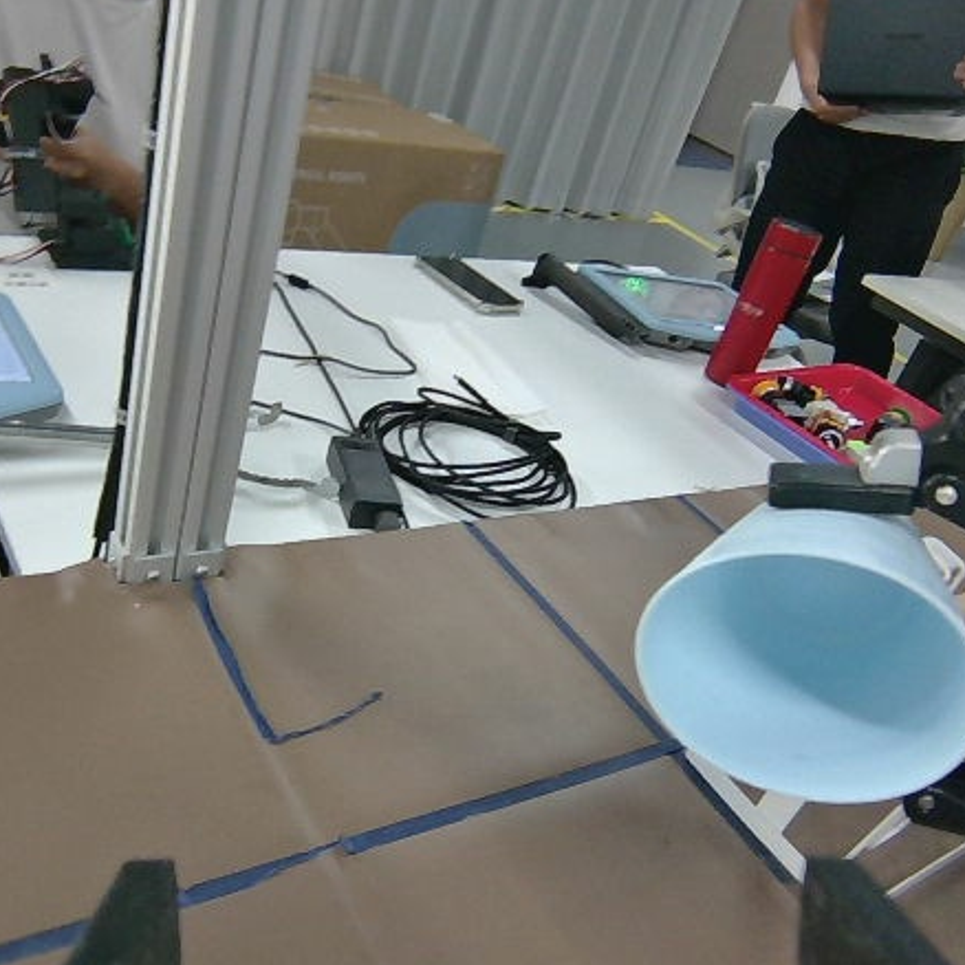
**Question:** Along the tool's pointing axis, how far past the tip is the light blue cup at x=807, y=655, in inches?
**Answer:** Along the gripper's pointing direction, the light blue cup at x=807, y=655 lies ahead of the fingertips by 6.2 in.

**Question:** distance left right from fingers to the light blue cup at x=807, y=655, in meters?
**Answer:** To line the gripper up with the light blue cup at x=807, y=655, it needs to move 0.106 m to the right.

